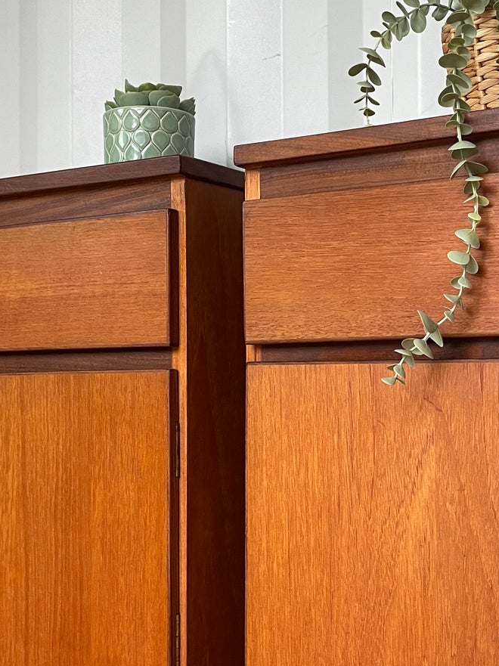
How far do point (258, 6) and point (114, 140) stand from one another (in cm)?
44

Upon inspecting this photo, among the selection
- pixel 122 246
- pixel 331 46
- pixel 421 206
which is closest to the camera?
pixel 421 206

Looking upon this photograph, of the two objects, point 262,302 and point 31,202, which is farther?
point 31,202

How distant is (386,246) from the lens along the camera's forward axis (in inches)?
41.8

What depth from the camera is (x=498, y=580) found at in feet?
3.24

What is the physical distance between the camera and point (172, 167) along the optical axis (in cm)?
127

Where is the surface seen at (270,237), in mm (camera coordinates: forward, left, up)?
(1156, -24, 104)

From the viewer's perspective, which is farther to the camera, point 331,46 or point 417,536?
point 331,46

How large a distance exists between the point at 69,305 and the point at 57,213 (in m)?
0.12

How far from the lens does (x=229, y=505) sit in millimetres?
1327

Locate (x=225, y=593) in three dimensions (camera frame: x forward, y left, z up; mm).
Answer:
(1311, 29, -323)

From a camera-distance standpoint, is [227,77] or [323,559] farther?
[227,77]

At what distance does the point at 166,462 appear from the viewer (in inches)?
49.5

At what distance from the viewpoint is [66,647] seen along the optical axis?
1325 millimetres

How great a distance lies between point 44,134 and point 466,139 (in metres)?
1.23

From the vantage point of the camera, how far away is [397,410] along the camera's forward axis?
1.06 meters

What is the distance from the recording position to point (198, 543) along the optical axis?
127cm

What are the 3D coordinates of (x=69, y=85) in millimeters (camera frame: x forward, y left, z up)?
(2035, 335, 467)

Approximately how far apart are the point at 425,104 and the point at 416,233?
0.60m

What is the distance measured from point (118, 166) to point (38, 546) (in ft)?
1.61

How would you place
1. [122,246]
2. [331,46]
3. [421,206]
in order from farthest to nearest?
[331,46], [122,246], [421,206]

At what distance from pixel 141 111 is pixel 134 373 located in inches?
16.3

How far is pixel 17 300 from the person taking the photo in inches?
55.1
